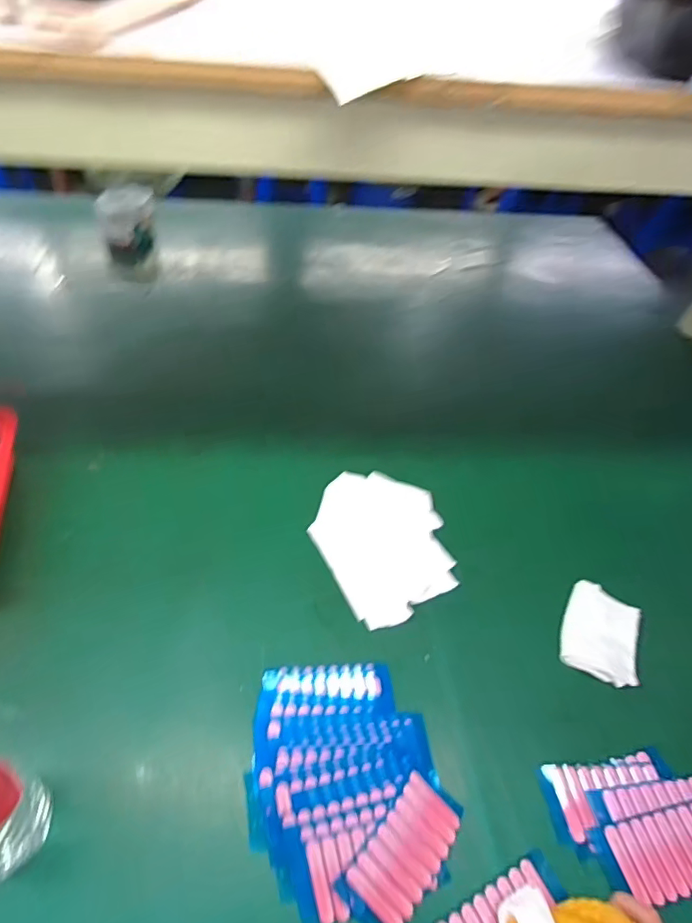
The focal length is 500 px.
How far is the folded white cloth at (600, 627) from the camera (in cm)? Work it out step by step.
Opposite edges: (600, 585), (600, 681)
Actual size ≈ 9.9 cm
Apparent size = 681 - 585 = 96 px
Distance = focal length · actual size / apparent size = 500 · 9.9 / 96 = 51.6 cm
